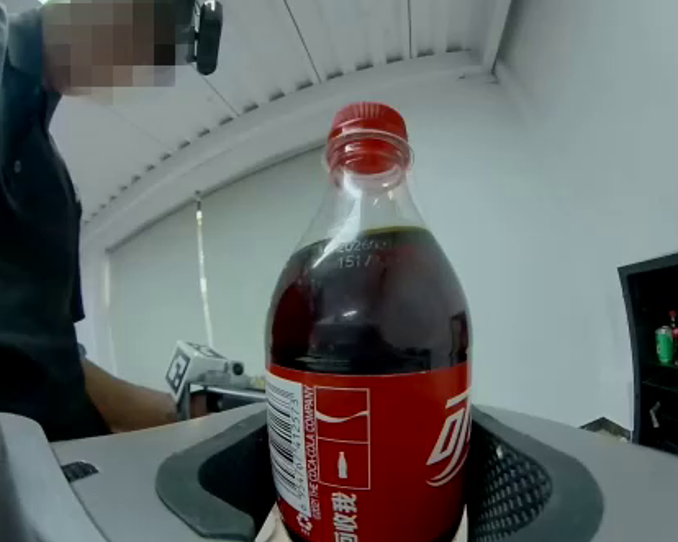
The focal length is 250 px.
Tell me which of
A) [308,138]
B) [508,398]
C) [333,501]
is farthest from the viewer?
[308,138]

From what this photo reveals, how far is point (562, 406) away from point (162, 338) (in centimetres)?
311.8

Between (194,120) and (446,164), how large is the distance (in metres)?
1.96

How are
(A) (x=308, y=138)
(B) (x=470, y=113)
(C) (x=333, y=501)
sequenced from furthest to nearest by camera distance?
1. (A) (x=308, y=138)
2. (B) (x=470, y=113)
3. (C) (x=333, y=501)

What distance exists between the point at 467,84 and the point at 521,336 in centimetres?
182.4

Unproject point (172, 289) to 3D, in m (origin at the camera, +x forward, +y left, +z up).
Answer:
(2.049, 1.508, -0.147)

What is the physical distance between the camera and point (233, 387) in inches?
11.43

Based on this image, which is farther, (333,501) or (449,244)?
(449,244)

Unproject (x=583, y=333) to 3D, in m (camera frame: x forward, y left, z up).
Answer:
(1.032, -1.440, -0.356)

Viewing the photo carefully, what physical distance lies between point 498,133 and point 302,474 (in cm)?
196.1

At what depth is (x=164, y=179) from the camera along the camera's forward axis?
1.96m

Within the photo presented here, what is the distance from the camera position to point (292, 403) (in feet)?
0.24

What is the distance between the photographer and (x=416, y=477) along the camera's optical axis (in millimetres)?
62

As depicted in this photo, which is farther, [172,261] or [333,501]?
[172,261]

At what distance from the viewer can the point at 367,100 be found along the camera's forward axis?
1641 mm

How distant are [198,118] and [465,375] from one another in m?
2.40

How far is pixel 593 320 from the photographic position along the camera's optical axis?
3.310 ft

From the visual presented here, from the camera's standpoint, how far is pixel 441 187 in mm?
1417

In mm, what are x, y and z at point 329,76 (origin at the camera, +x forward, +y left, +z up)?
(1615, 97, 1468)

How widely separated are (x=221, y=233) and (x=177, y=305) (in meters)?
0.76

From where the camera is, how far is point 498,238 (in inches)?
50.16

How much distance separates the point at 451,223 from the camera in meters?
1.37

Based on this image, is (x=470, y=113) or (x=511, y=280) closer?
(x=511, y=280)
